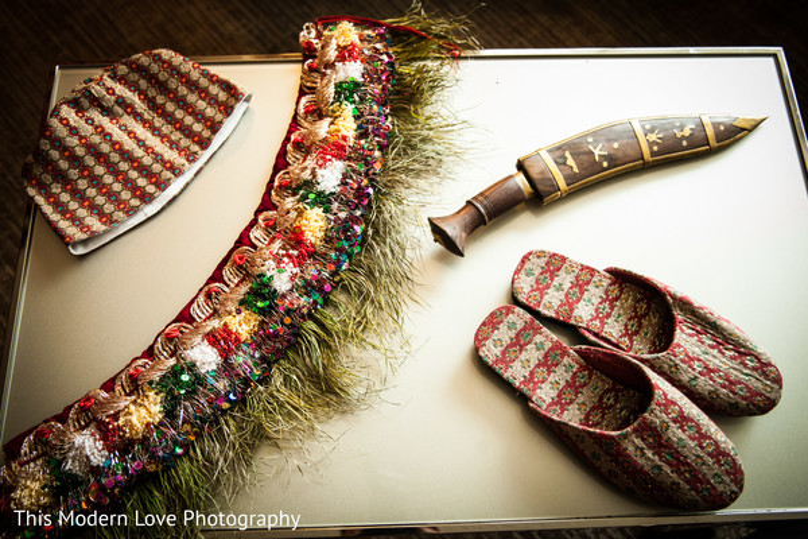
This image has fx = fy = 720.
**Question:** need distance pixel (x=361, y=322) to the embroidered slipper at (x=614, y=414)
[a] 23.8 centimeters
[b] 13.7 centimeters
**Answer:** a

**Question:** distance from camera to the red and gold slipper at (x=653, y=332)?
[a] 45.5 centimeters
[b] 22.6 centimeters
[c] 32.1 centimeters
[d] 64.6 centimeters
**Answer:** d

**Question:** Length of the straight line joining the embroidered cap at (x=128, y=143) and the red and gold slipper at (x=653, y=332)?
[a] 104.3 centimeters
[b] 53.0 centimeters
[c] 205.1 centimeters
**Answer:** b

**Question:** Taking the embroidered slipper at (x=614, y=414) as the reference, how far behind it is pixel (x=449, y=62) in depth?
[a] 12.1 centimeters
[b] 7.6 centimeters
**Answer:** a

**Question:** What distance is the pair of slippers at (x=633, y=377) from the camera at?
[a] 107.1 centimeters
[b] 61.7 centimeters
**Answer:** b

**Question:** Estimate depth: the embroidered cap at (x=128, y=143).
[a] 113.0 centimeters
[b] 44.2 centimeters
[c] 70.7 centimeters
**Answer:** c

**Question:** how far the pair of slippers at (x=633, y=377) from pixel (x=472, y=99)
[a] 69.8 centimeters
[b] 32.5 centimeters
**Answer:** b

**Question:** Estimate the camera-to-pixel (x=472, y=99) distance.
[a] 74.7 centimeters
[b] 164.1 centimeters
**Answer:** a

